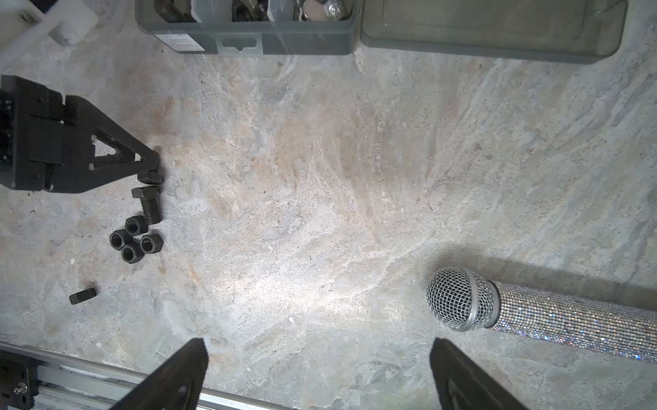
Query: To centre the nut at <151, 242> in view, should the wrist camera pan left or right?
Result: left
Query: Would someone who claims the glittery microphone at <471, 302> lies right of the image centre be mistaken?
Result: no
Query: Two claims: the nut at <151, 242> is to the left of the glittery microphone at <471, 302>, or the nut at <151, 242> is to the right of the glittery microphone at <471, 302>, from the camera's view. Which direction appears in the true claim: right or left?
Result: left
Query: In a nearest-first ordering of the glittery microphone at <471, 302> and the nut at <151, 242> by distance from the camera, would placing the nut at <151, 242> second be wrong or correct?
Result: correct
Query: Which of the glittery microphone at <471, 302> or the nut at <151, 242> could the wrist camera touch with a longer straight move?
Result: the nut
